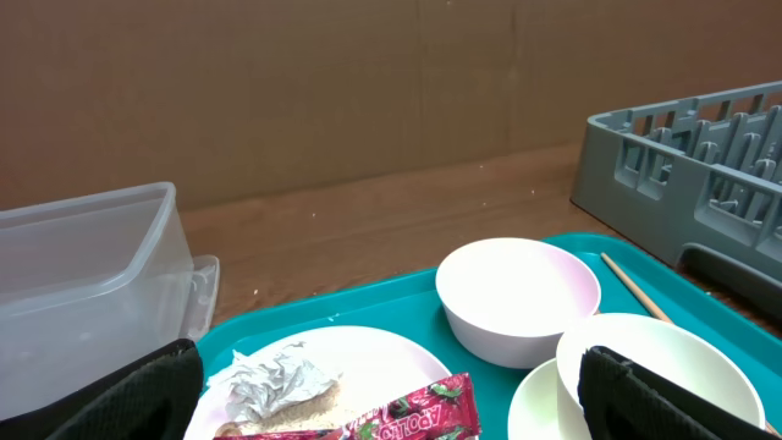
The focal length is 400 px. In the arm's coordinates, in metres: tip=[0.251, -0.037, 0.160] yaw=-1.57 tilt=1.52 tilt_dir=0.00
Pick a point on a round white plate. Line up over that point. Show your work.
Round white plate: pixel (362, 348)
Spot straight below the gripper: below the image
Offset right in the image: about -0.035 m
Offset up in the image: about 0.152 m
Image right, in the arm's axes = (cos(yaw), sin(yaw)) = (cos(-1.57), sin(-1.57)) = (0.001, -1.000)
Image up, in the arm's axes = (-sin(yaw), cos(yaw)) = (1.000, 0.001)
Move = offset right * image right + offset up * image up = -0.035 * (0.001, -1.000) + 0.152 * (1.000, 0.001) = (0.152, 0.035) m
Target = tip + move = (0.251, -0.037) + (0.152, 0.035) = (0.403, -0.002) m
Length of the move = sqrt(0.152^2 + 0.035^2) = 0.156 m
Lined up to begin with (within 0.02 m)? 0.156 >= 0.02, so no
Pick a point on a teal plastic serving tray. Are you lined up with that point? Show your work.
Teal plastic serving tray: pixel (392, 304)
Spot straight below the gripper: below the image
Offset right in the image: about -0.013 m
Offset up in the image: about 0.214 m
Image right, in the arm's axes = (cos(yaw), sin(yaw)) = (cos(-1.57), sin(-1.57)) = (0.001, -1.000)
Image up, in the arm's axes = (-sin(yaw), cos(yaw)) = (1.000, 0.001)
Move = offset right * image right + offset up * image up = -0.013 * (0.001, -1.000) + 0.214 * (1.000, 0.001) = (0.214, 0.013) m
Target = tip + move = (0.251, -0.037) + (0.214, 0.013) = (0.465, -0.024) m
Length of the move = sqrt(0.214^2 + 0.013^2) = 0.214 m
Lined up (within 0.02 m)? 0.214 >= 0.02, so no
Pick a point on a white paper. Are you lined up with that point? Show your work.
White paper: pixel (275, 380)
Spot straight below the gripper: below the image
Offset right in the image: about -0.083 m
Offset up in the image: about 0.101 m
Image right, in the arm's axes = (cos(yaw), sin(yaw)) = (cos(-1.57), sin(-1.57)) = (0.001, -1.000)
Image up, in the arm's axes = (-sin(yaw), cos(yaw)) = (1.000, 0.001)
Move = offset right * image right + offset up * image up = -0.083 * (0.001, -1.000) + 0.101 * (1.000, 0.001) = (0.101, 0.083) m
Target = tip + move = (0.251, -0.037) + (0.101, 0.083) = (0.352, 0.046) m
Length of the move = sqrt(0.101^2 + 0.083^2) = 0.131 m
Lined up (within 0.02 m)? 0.131 >= 0.02, so no
